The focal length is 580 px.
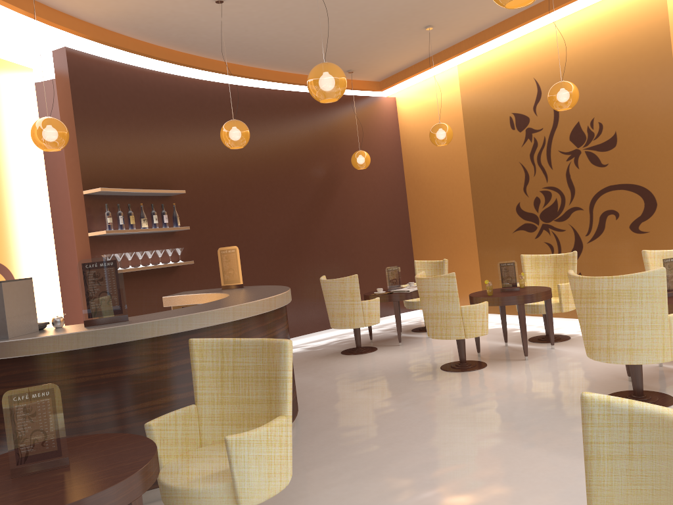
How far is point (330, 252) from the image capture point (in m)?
9.16

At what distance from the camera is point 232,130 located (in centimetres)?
575

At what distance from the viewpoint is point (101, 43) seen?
6.30 meters

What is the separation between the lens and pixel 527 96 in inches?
306

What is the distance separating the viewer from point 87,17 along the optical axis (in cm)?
594

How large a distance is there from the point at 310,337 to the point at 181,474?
6293 mm

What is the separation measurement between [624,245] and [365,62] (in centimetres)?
436

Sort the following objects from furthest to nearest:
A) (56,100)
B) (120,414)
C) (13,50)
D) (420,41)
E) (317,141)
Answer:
1. (317,141)
2. (420,41)
3. (56,100)
4. (13,50)
5. (120,414)

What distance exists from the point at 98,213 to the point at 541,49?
579 centimetres

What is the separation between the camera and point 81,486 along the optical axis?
2.09 meters

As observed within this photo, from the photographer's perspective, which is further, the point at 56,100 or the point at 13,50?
the point at 56,100

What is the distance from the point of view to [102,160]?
21.0 feet

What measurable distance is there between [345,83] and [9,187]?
4.02m

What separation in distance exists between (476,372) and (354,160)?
4.13 meters

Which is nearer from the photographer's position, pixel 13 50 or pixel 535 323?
pixel 13 50

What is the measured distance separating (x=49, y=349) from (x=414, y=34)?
19.9 feet

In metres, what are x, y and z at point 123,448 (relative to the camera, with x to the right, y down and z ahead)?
(-0.90, 0.83, 2.46)

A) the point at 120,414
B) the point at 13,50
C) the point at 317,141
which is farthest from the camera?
the point at 317,141

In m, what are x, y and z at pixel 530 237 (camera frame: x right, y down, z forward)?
(2.65, -0.20, 7.99)

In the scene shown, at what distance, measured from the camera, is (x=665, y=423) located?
4.17 feet

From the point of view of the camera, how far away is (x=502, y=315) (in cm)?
681

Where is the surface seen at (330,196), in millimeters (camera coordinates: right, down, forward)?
(-99, -888, 9215)

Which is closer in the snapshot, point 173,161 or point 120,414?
point 120,414
